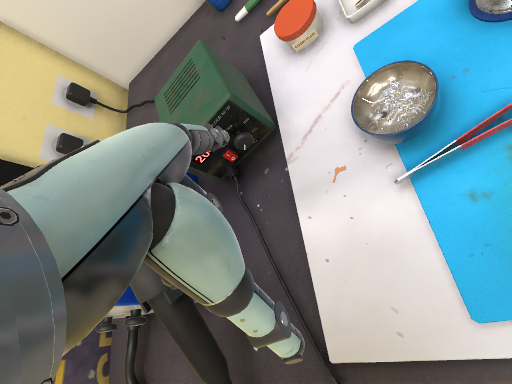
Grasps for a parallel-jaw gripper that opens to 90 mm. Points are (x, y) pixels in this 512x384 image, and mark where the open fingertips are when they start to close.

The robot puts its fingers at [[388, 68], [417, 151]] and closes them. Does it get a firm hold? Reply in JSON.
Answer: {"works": true}

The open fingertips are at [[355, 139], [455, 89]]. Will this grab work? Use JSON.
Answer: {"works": true}

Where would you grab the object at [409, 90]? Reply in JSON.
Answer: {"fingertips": [[351, 137], [453, 75]]}

